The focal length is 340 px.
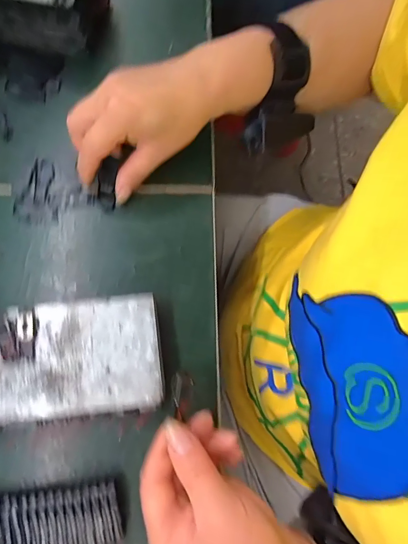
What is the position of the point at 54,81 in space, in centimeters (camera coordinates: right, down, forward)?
(-14.5, -18.3, 31.8)

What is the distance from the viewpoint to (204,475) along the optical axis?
0.654ft

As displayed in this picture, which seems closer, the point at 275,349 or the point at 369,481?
the point at 369,481

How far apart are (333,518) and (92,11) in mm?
469

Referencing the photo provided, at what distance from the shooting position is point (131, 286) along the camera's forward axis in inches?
11.54

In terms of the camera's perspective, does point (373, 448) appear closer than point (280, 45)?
Yes

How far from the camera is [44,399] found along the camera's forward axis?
235 millimetres

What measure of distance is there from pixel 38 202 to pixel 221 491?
26.5 centimetres

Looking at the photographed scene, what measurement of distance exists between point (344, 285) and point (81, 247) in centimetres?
21.0

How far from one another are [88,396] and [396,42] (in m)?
0.345

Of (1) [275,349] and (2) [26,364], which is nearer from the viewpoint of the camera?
(2) [26,364]

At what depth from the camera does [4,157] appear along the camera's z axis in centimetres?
29.9

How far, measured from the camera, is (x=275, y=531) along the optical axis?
206mm

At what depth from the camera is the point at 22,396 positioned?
233 mm

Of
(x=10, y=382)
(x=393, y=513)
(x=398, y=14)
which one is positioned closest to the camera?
(x=393, y=513)

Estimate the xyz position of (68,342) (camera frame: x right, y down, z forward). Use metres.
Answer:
(-0.103, 0.053, 0.246)

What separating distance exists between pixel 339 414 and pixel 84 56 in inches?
14.79

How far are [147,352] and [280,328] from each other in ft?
0.437

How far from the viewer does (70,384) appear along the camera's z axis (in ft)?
0.789

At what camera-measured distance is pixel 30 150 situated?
302 millimetres

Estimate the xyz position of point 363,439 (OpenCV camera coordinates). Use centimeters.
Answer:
(9.6, 10.4, 22.6)

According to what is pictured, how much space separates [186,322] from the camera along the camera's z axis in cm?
28.7

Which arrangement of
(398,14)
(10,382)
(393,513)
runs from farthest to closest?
(398,14) > (10,382) > (393,513)
